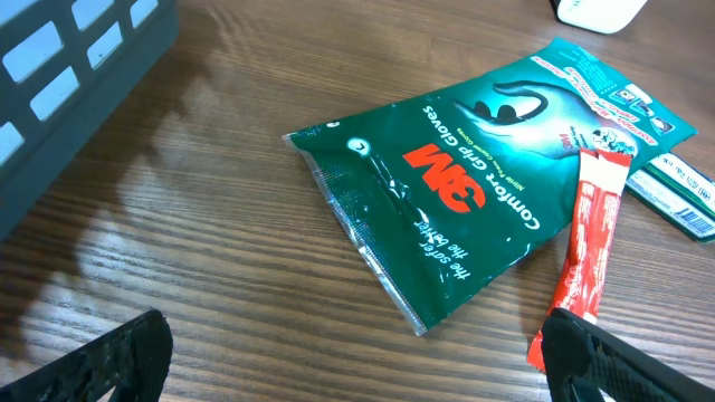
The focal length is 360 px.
What's the depth of the point at (606,143) in this frame? Give it in mm. Roughly is fine. Just the number. -> 255
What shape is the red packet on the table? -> Long, narrow stick shape
From where this photo was taken, how far away is the red stick at pixel (587,251)? Give it in mm. Roughly is fine. Just the number. -> 212
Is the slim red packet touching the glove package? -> Yes, it overlaps it.
Using depth, how far is the red stick at pixel (587,251) from the point at (461,115)? Give it in mm. Roughly is fine. Just the number. -> 122
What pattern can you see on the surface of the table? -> The table has a brown wood-grain pattern with darker streaks.
